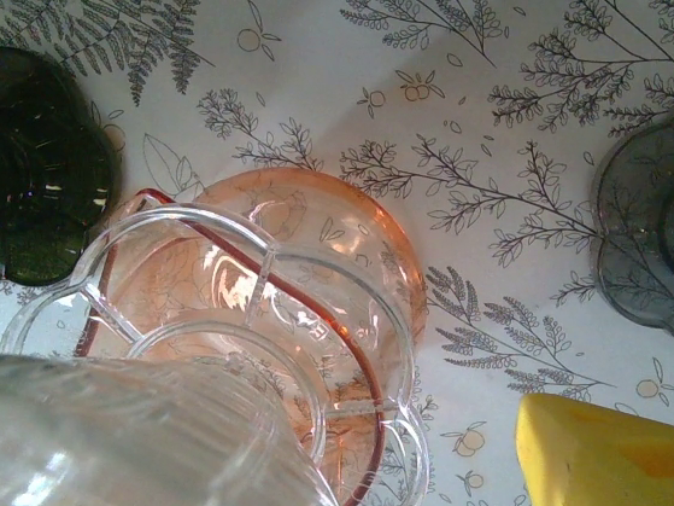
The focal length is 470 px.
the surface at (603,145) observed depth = 0.168 meters
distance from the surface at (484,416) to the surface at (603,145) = 0.118 meters
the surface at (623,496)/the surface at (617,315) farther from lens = The surface at (617,315)
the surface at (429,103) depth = 0.171 meters
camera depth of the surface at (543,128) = 0.169 meters
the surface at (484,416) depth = 0.199 meters
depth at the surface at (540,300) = 0.184 meters
